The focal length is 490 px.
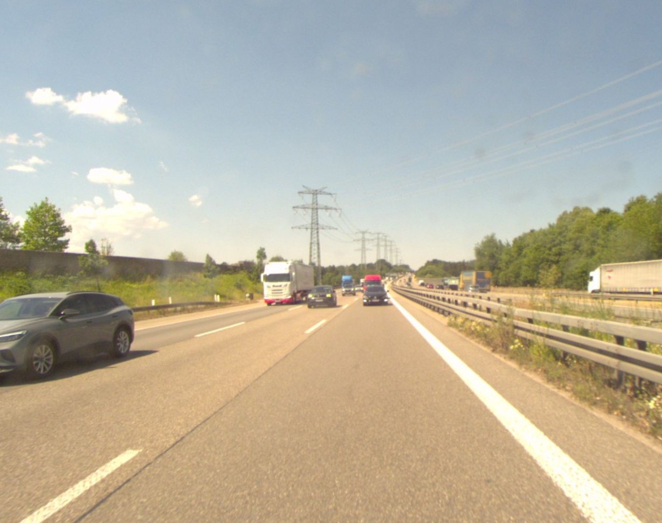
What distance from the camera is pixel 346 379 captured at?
8699mm

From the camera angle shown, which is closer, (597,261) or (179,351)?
(179,351)

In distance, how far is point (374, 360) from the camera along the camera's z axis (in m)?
10.7

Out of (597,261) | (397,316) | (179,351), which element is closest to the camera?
(179,351)

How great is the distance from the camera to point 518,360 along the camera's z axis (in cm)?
902

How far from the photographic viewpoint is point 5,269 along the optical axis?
43.0 meters

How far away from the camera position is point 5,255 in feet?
142

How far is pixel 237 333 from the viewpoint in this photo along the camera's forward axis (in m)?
18.5

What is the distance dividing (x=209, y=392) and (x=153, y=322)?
20.4 meters

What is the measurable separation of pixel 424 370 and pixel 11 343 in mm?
7329

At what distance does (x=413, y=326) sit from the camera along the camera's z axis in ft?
59.2

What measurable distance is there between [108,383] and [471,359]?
7.18 meters

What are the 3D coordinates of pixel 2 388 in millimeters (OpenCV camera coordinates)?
(-5951, 2364, 9449)

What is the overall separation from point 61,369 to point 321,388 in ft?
17.9

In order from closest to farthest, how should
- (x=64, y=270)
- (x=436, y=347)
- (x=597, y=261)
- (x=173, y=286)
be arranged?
(x=436, y=347), (x=64, y=270), (x=173, y=286), (x=597, y=261)

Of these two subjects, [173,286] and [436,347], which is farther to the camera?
[173,286]

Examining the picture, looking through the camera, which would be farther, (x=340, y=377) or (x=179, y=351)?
(x=179, y=351)

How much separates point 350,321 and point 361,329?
3901 mm

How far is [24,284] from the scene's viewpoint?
139 ft

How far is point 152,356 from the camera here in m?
12.9

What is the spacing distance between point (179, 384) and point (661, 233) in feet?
205

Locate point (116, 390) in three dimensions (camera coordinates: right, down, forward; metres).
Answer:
(-3.63, 2.25, 8.68)

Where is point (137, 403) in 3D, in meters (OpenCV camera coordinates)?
(-2.87, 2.17, 7.59)
